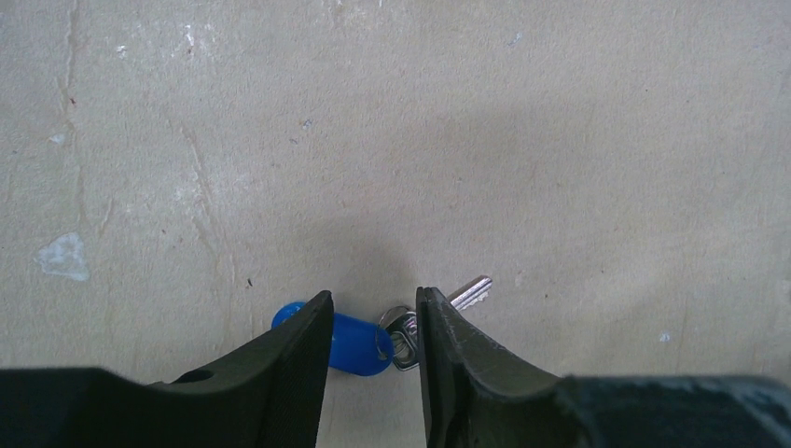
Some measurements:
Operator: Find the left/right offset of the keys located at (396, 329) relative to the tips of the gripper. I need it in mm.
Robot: 6 mm right
